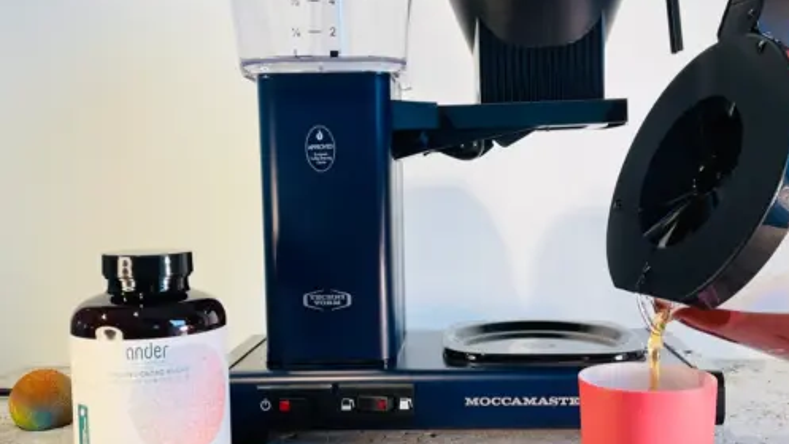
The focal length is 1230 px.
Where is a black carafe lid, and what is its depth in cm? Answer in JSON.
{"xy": [712, 175], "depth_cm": 64.0}
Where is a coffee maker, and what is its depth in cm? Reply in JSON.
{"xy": [370, 129], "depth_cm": 81.2}
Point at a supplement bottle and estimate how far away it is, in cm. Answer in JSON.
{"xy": [150, 387], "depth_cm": 67.3}
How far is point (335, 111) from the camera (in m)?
0.81
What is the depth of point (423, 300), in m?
1.09
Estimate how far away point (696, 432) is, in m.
0.62
